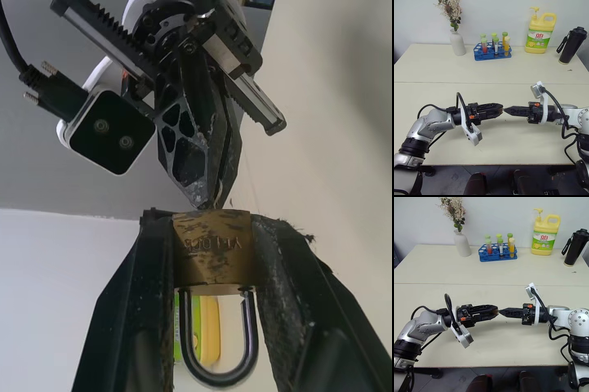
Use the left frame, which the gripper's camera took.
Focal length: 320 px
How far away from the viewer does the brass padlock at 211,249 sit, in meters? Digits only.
0.088
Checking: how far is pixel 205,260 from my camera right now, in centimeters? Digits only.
8.7
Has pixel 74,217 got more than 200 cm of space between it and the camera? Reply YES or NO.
NO.
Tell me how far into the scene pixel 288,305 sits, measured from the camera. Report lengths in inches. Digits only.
2.6
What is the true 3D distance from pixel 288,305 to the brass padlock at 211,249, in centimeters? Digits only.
2.8
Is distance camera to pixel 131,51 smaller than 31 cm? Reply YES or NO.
YES.
